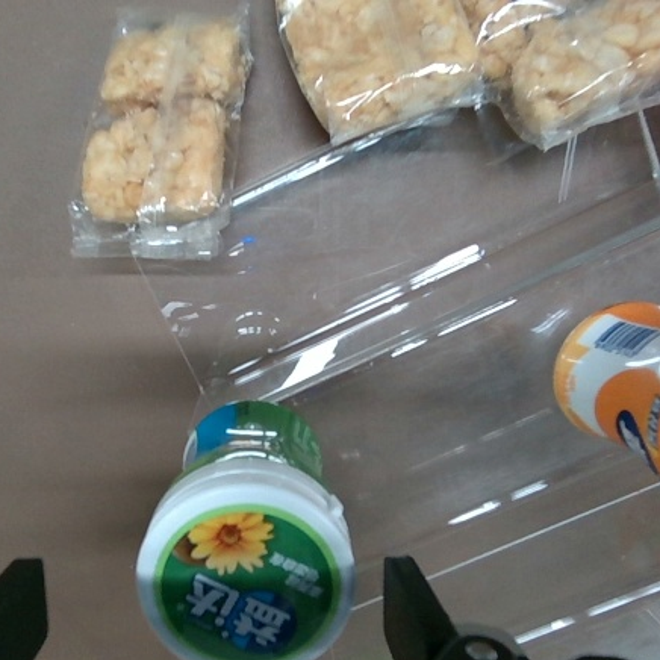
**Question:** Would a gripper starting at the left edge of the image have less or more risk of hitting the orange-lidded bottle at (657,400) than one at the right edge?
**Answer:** less

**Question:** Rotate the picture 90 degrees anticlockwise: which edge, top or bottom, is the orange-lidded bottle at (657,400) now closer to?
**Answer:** top

